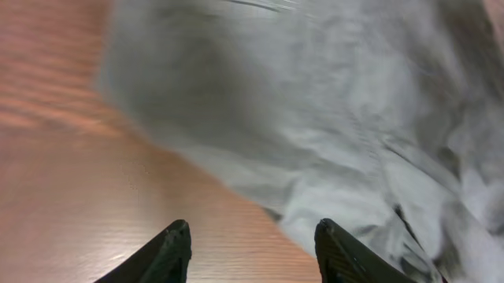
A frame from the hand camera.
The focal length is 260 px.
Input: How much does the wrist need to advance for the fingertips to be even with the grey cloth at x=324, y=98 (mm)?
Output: About 214 mm
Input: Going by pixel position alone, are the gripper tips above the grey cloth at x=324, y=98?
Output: Nope
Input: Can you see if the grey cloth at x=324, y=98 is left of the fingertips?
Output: Nope
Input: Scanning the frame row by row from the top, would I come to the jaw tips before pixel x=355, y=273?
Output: Yep
